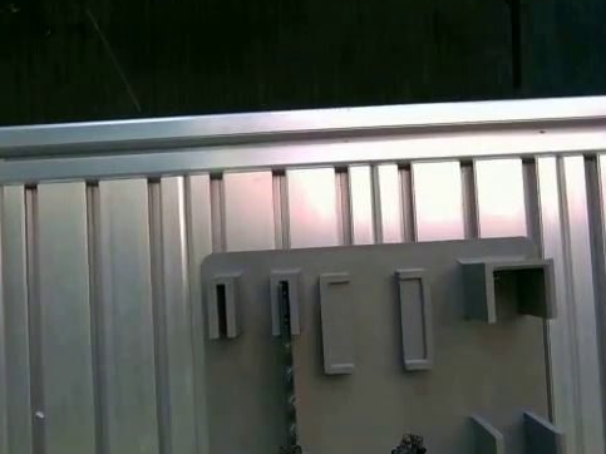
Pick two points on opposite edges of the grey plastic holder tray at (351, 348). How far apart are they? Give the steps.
Real size ≈ 20.9 cm
Edge pixels: (207, 403), (548, 385)
Size in the image = √((548 − 207)² + (403 − 385)²) = 341 px
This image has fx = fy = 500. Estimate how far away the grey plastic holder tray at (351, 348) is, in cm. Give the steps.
Depth = focal length × real size / size in the image = 500 × 20.9 / 341 = 30.6 cm
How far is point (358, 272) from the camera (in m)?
0.303
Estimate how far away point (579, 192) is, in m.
0.314
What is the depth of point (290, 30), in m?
1.104
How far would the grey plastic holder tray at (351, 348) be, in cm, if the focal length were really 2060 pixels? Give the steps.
Depth = focal length × real size / size in the image = 2060 × 20.9 / 341 = 126.3 cm
